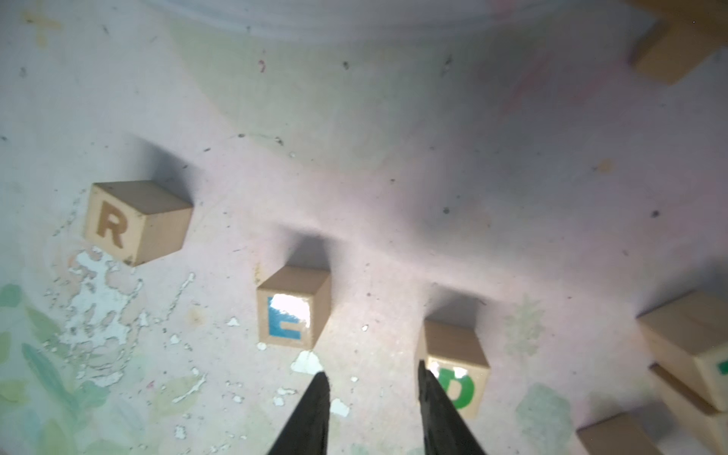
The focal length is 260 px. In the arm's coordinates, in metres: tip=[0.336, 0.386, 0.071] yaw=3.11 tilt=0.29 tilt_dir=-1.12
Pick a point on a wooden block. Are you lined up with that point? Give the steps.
Wooden block: pixel (137, 217)
Where the gripper would land: (380, 307)
Error right in the image ≈ -0.116 m
Error up in the image ≈ 0.050 m
Image right, in the arm's axes = (cos(yaw), sin(yaw)) = (cos(3.11), sin(3.11)) = (-1.000, 0.032)
Image up, in the arm's axes = (-sin(yaw), cos(yaw)) = (-0.032, -1.000)
Move = error right * image right + error up * image up = -0.116 * (-1.000, 0.032) + 0.050 * (-0.032, -1.000) = (0.114, -0.054) m
Target = tip + move = (0.336, 0.386) + (0.114, -0.054) = (0.450, 0.332) m
Distance to move = sqrt(0.114^2 + (-0.054)^2) = 0.126 m
Lined up (within 0.02 m)? 0.126 >= 0.02, so no
